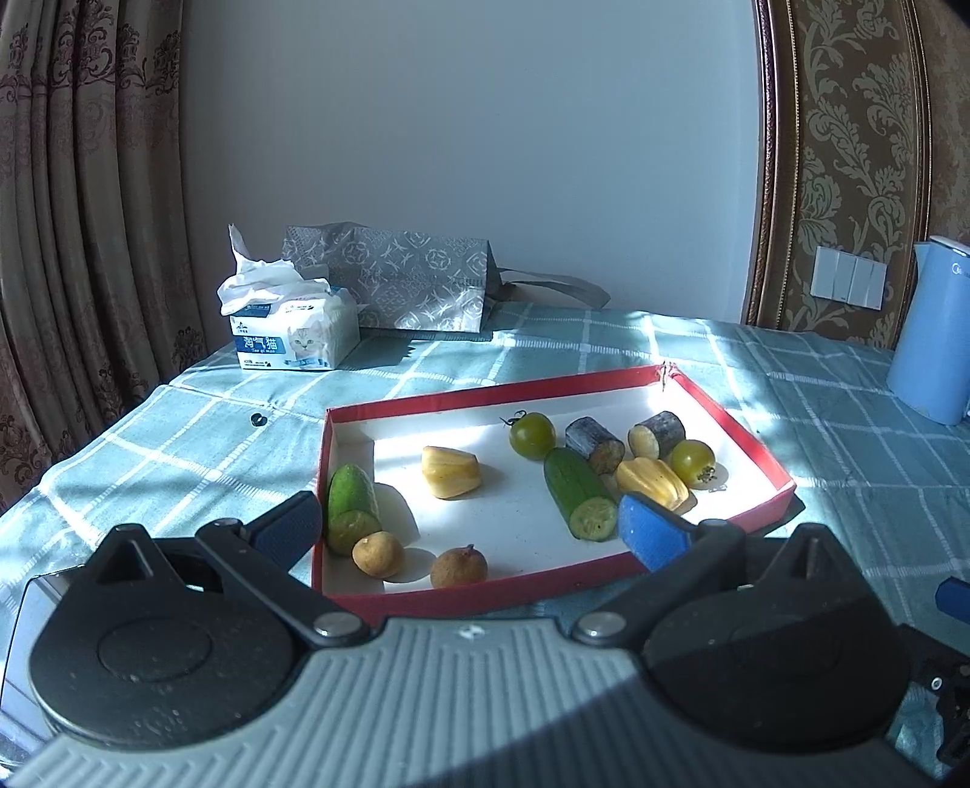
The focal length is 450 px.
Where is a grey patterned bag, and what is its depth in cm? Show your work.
Position in the image: (409, 280)
Opposite edges: (387, 328), (400, 231)
Apparent size = sqrt((400 - 387)^2 + (328 - 231)^2) = 98 px
Real size: about 12.3 cm
Depth = focal length * real size / apparent size = 450 * 12.3 / 98 = 56.5 cm
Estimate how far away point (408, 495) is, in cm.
30.9
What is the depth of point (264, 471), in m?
0.34
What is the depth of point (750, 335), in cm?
57.6
